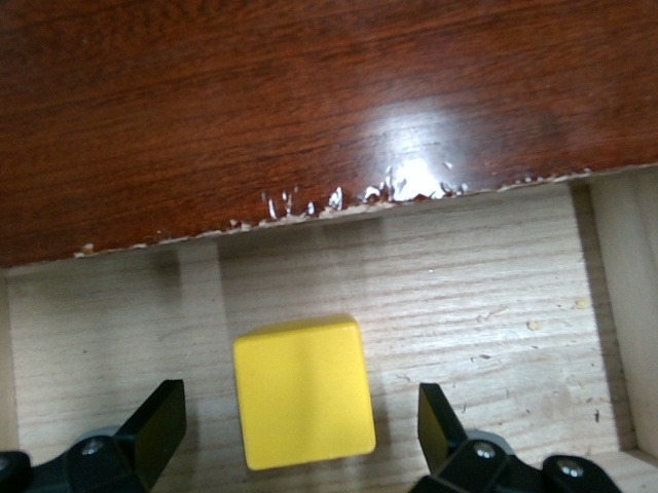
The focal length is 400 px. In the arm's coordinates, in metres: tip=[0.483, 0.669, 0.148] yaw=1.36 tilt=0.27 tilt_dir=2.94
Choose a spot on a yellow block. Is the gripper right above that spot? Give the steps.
Yellow block: at (304, 390)
Spot straight below the gripper: (305, 392)
Gap right in the picture ~ 0.000 m
Gap up in the picture ~ 0.003 m
Picture right, in the arm's axes = (cos(yaw), sin(yaw)) = (cos(1.36), sin(1.36)) = (0.209, 0.978)
Picture up, in the arm's axes = (-sin(yaw), cos(yaw)) = (-0.978, 0.209)
Move = gap right * picture right + gap up * picture up = 0.000 * (0.209, 0.978) + 0.003 * (-0.978, 0.209) = (-0.003, 0.001) m
Target = tip + move = (0.483, 0.669) + (-0.003, 0.001) = (0.480, 0.670) m
Distance to move = sqrt((-0.003)**2 + 0.001**2) = 0.003 m
Lined up (within 0.02 m)? 0.003 < 0.02, so yes
